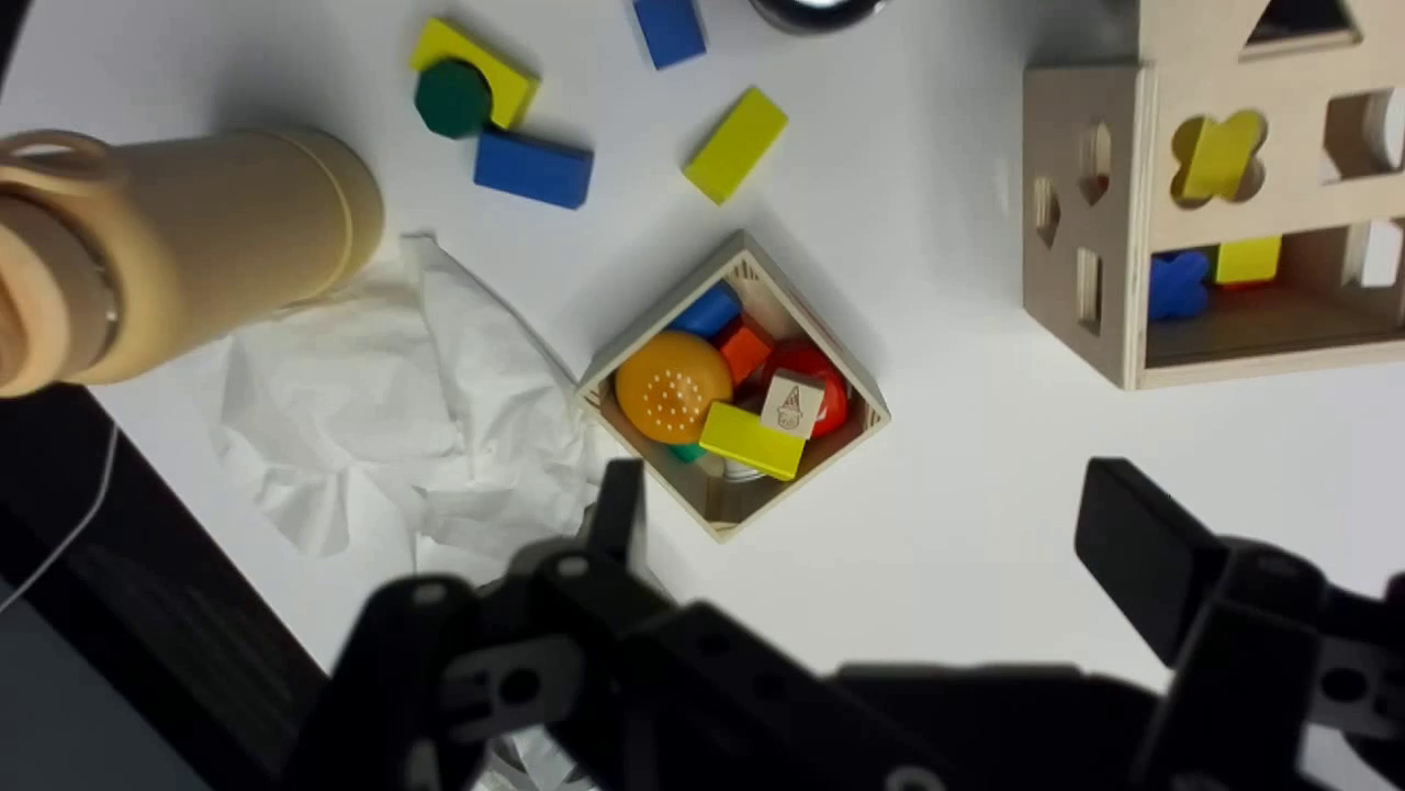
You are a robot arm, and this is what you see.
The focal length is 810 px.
Is the blue block at pixel (534, 168) small enough across to fit a 2.4 inches opening?
a. Yes
b. No
Answer: a.
What depth does the camera see the long yellow block at pixel (753, 124) at?
a. 30 inches
b. 11 inches
c. 6 inches
d. 18 inches
Answer: d.
Camera-to-box at pixel (725, 503) range?
a. 31 inches
b. 20 inches
Answer: b.
